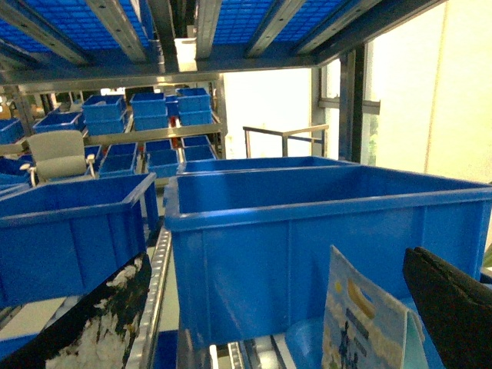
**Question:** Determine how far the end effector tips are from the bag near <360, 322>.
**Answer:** About 19.8 centimetres.

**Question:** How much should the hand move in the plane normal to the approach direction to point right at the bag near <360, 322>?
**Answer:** 8.2 centimetres right and 15.6 centimetres down.

